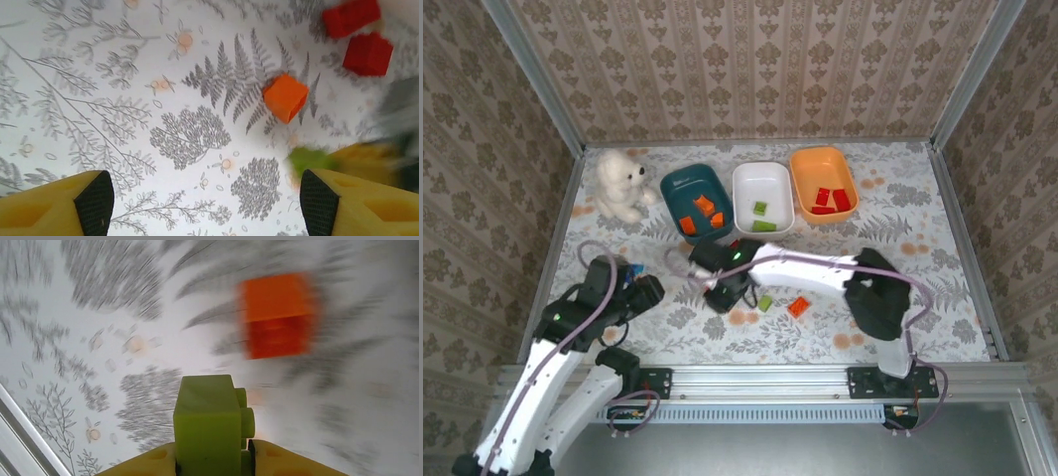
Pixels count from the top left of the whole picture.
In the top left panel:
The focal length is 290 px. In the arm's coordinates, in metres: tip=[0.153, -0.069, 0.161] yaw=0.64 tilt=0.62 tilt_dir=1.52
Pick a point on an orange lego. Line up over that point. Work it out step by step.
Orange lego: at (285, 97)
Going straight down, the gripper lands at: (128, 123)
Gap right in the image ≈ 0.140 m
Gap up in the image ≈ 0.017 m
Image right, in the arm's axes = (cos(yaw), sin(yaw)) = (cos(0.64), sin(0.64)) = (0.802, 0.597)
Image up, in the arm's axes = (-sin(yaw), cos(yaw)) = (-0.597, 0.802)
Move = gap right × image right + gap up × image up = 0.140 × (0.802, 0.597) + 0.017 × (-0.597, 0.802) = (0.102, 0.097) m
New position = tip + move = (0.153, -0.069) + (0.102, 0.097) = (0.255, 0.028) m
Distance to move = √(0.102² + 0.097²) = 0.141 m
Lined up before the move (within 0.02 m)? 0.141 ≥ 0.02, so no
